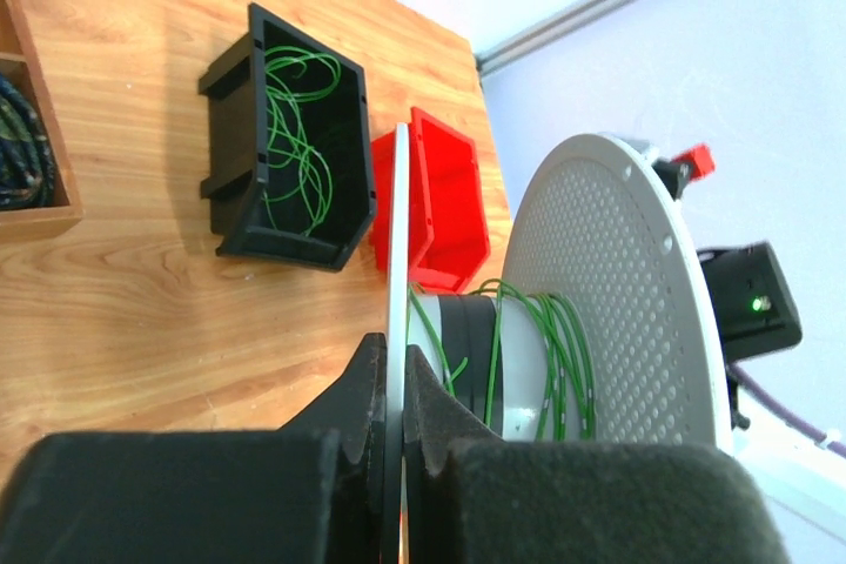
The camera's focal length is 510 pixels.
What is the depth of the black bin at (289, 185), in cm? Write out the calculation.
Actual size ≈ 13.0 cm
Edge pixels: (210, 138), (368, 135)
Size in pixels = √((368 − 210)² + (138 − 135)²) = 158 px
Distance = focal length × actual size / size in pixels = 510 × 13.0 / 158 = 42.0 cm
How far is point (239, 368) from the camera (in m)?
0.39
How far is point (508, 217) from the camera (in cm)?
81.4
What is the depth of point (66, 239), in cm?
31.4
